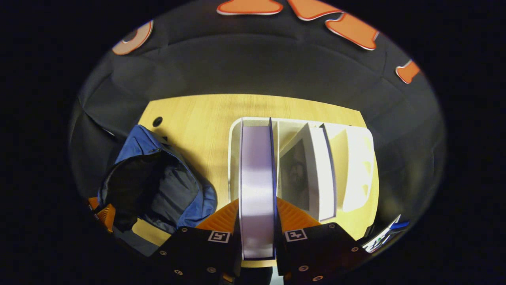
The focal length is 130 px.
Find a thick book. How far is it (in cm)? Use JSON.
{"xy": [256, 178], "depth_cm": 12.3}
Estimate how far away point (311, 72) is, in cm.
28.0
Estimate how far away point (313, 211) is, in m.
0.125
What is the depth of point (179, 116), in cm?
41.3
